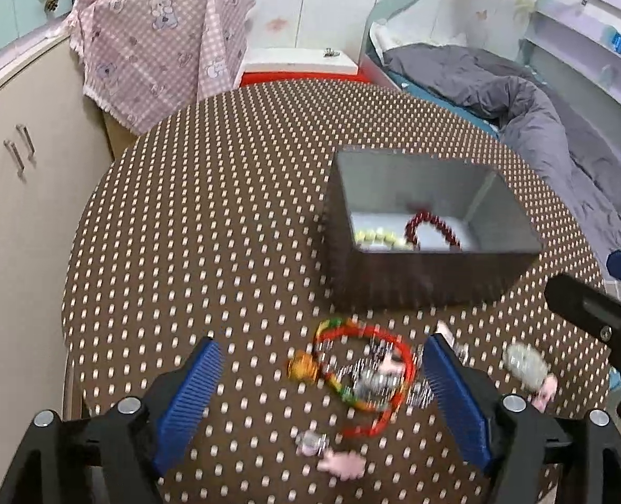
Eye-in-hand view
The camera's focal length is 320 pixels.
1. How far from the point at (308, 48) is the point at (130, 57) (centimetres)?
approximately 104.9 cm
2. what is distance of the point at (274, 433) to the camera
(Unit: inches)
approximately 6.3 in
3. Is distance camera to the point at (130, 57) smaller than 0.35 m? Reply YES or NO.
NO
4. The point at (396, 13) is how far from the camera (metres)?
approximately 1.376 m
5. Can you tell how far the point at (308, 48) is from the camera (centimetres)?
approximately 152.9 cm
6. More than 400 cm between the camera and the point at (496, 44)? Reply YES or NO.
NO
